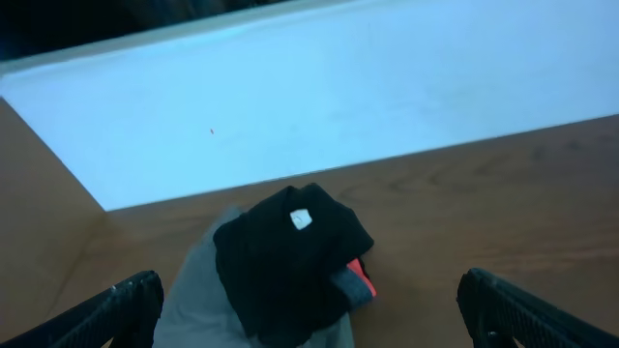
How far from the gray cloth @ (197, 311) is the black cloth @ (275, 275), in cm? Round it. 13 cm.
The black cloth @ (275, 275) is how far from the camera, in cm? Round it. 44 cm.
